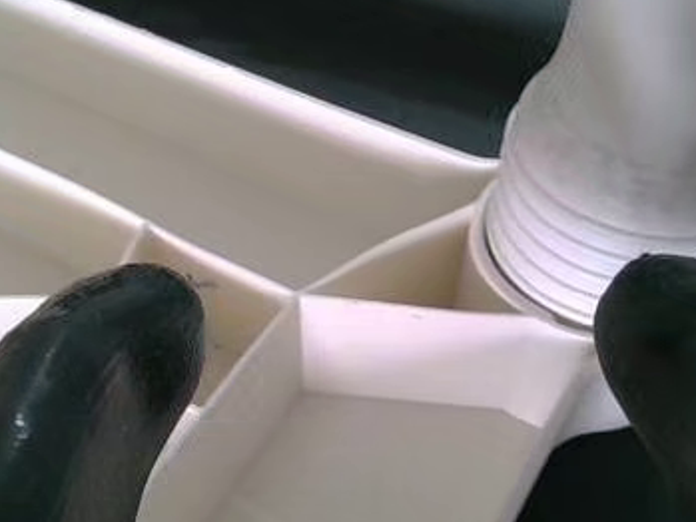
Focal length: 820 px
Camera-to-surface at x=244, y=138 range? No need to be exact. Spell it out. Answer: Twenty-two centimetres
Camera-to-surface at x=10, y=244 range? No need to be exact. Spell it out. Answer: Twenty centimetres
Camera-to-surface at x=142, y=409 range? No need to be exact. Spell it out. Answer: Eight centimetres
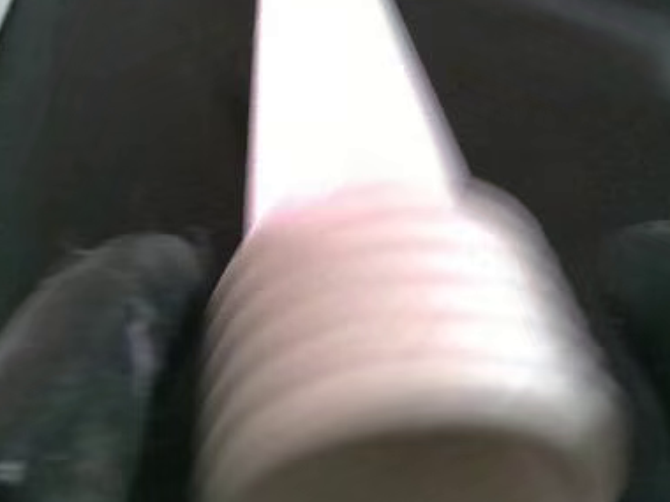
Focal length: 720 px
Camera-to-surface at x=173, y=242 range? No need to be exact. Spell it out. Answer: Nine centimetres
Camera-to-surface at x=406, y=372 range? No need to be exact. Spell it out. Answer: Seven centimetres
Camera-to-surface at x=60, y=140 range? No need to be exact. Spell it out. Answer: Seventeen centimetres
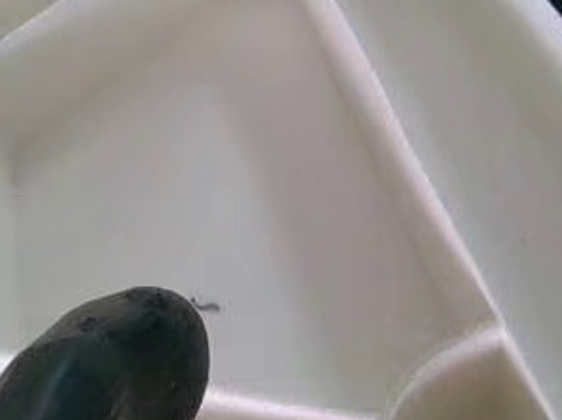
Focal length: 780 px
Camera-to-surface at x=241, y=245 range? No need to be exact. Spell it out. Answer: Eighteen centimetres
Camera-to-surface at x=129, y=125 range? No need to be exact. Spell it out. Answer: Twenty-two centimetres
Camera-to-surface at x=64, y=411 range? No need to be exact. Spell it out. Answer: Seven centimetres
